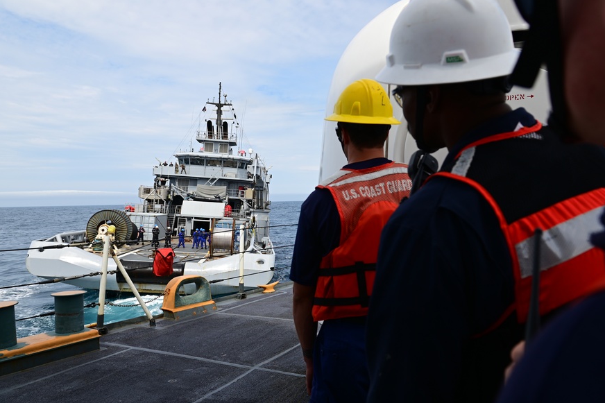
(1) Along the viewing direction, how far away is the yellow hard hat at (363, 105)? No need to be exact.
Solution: ~2.3 meters.
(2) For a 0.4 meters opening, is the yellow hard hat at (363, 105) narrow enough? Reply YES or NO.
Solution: YES.
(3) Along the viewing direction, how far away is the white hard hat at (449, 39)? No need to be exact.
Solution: ~1.5 meters.
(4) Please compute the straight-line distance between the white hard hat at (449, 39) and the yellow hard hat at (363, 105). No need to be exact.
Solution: ~0.8 meters.
